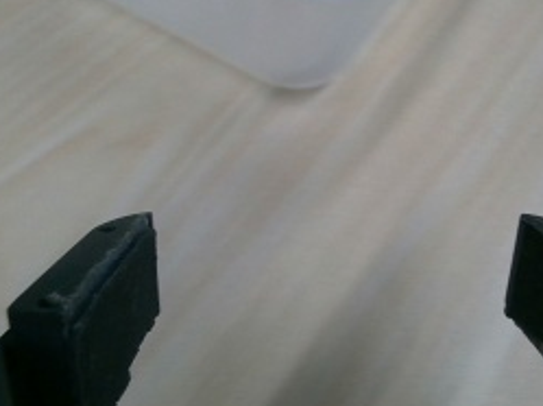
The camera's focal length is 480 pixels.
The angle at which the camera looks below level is 64°.
